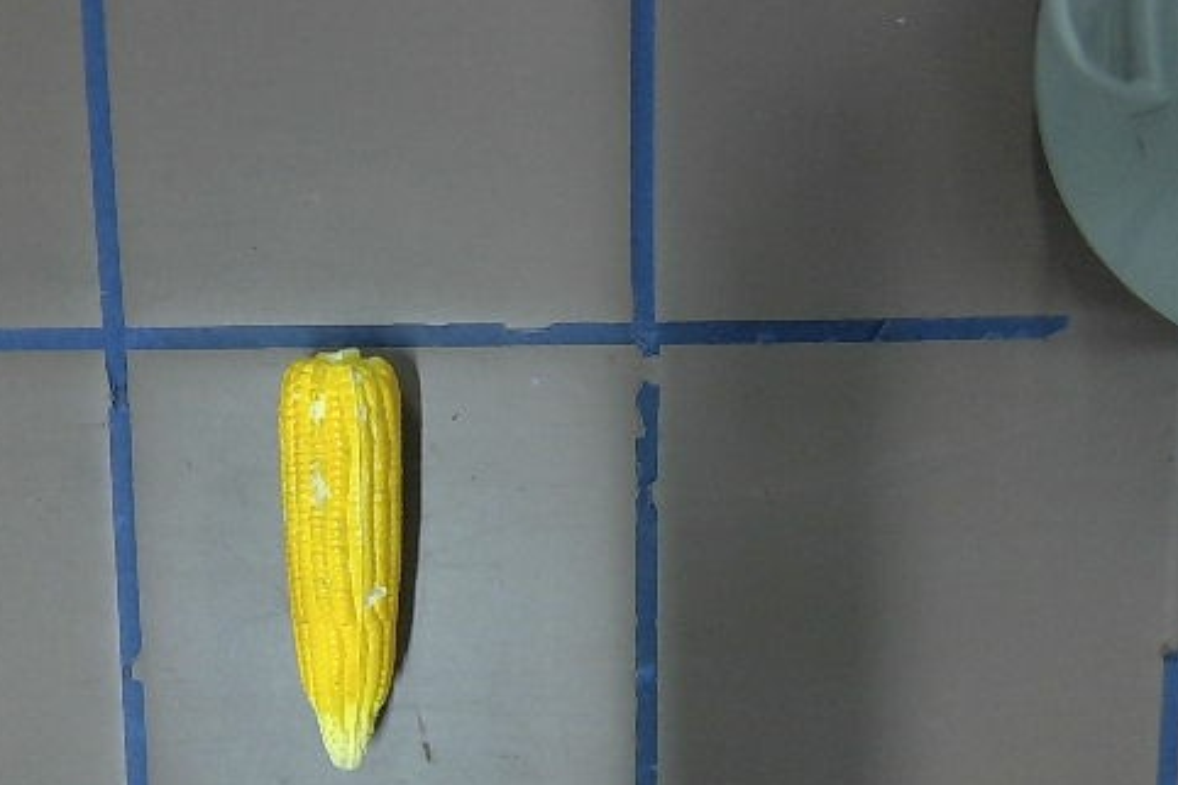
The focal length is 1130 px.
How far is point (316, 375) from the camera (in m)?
0.464
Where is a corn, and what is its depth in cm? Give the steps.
Pixel: (343, 549)
Opposite edges: (339, 353), (339, 766)
Apparent size = 766 - 353 = 413 px
Actual size ≈ 18.2 cm
Distance from the camera = focal length * actual size / apparent size = 1130 * 18.2 / 413 = 49.8 cm
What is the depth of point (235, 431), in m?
0.512
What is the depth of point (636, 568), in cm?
51.3
